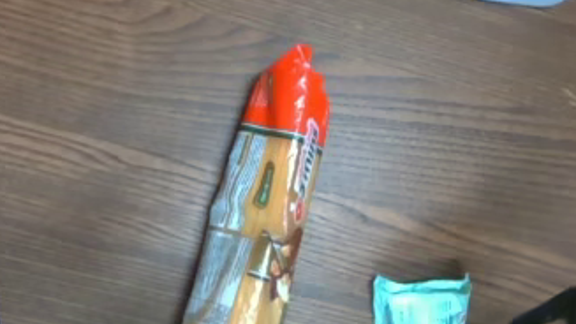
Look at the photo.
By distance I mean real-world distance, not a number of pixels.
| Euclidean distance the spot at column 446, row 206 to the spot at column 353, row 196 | 82 millimetres |
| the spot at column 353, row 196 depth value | 473 millimetres |
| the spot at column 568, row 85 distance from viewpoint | 524 millimetres |
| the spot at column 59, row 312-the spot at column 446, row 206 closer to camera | The spot at column 59, row 312 |
